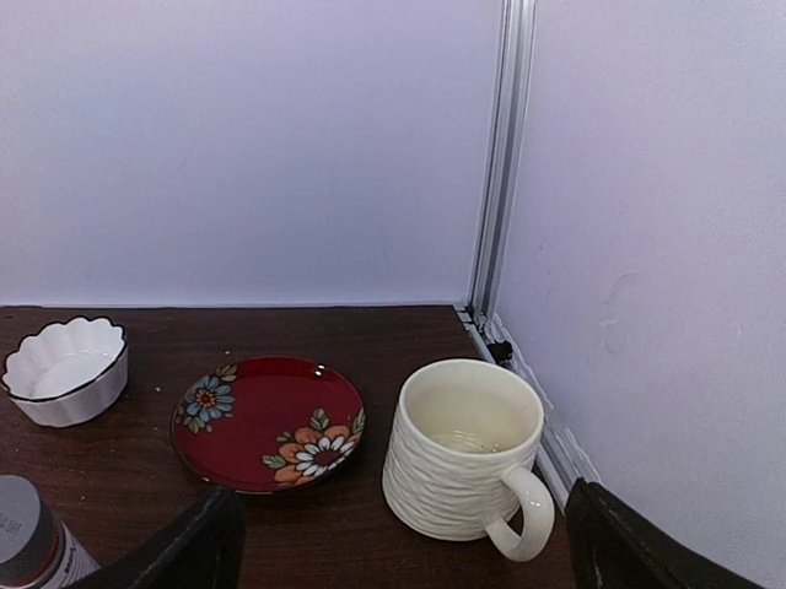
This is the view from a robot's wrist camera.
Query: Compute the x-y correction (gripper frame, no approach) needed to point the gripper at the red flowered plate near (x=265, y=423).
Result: It's 11.1 cm to the left and 13.9 cm down in the gripper's frame.
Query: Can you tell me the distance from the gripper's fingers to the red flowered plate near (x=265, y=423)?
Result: About 25.5 cm straight-line.
